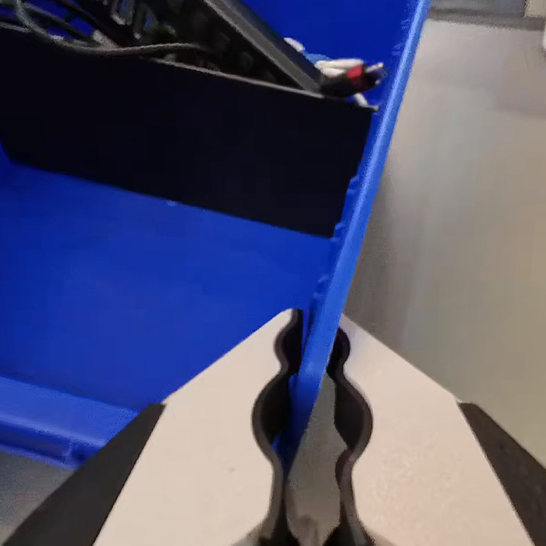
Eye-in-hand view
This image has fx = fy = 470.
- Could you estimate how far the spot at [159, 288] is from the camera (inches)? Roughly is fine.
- Approx. 9 in
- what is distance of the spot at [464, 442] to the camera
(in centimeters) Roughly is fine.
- Approx. 8 cm
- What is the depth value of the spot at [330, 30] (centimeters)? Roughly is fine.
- Approx. 31 cm
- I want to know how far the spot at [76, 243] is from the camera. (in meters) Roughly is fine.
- Approx. 0.25 m
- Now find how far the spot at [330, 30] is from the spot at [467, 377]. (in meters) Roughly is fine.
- Approx. 0.22 m
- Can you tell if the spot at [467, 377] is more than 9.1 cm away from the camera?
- Yes
